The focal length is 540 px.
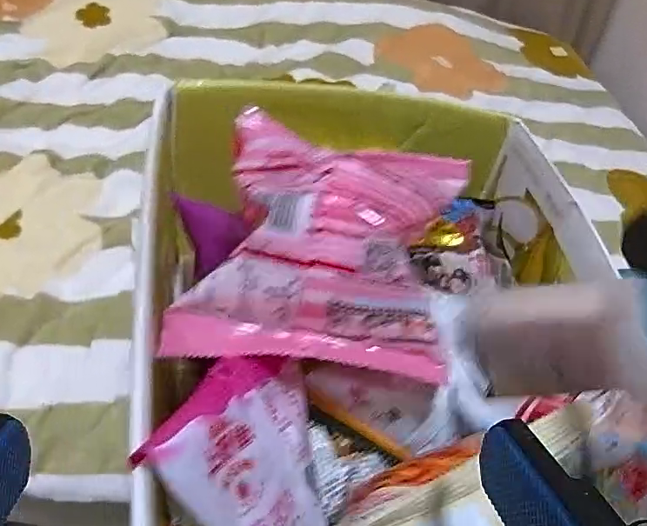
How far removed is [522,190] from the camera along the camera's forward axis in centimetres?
36.3

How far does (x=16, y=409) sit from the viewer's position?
17.55 inches

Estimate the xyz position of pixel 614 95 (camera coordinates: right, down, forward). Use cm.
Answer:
(84.8, -47.8, 132.7)

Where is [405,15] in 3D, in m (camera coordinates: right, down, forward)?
(0.203, -0.576, 1.150)

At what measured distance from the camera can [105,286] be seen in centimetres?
55.9

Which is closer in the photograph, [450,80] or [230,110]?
[230,110]

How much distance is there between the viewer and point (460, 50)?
3.605 ft

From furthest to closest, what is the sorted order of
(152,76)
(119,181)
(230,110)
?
(152,76) → (119,181) → (230,110)

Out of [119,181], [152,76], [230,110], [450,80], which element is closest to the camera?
[230,110]

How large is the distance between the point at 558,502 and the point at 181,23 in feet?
3.539

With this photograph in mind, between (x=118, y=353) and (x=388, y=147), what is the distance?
0.337m

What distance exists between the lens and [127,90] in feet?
2.678

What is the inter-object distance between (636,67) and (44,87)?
144.2cm

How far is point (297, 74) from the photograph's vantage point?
0.934 metres

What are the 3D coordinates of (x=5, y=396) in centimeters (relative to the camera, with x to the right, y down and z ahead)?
(-31.1, 13.2, 45.1)

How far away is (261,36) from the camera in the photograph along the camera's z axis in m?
1.001

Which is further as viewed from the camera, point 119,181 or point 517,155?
point 119,181

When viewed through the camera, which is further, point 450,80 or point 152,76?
point 450,80

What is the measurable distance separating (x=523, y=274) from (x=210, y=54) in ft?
2.547

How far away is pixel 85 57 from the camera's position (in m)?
0.846

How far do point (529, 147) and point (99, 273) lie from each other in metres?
0.462

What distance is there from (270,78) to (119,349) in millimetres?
587

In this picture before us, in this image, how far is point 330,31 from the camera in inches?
40.96
